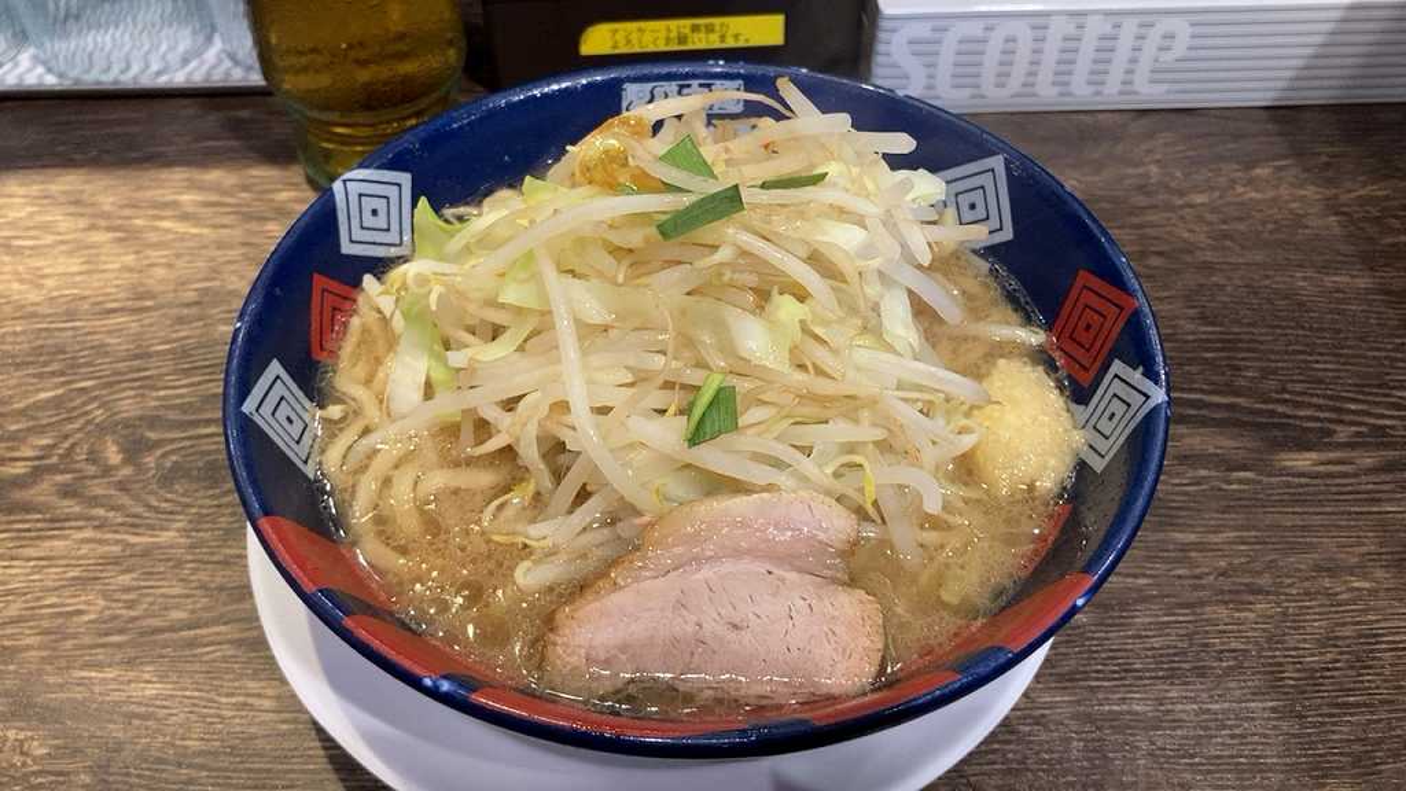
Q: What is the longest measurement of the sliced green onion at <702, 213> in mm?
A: 20 millimetres
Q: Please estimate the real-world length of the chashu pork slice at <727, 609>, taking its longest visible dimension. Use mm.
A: 67 millimetres
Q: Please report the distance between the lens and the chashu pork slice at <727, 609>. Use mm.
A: 299 millimetres
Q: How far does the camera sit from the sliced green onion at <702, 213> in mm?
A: 316 millimetres
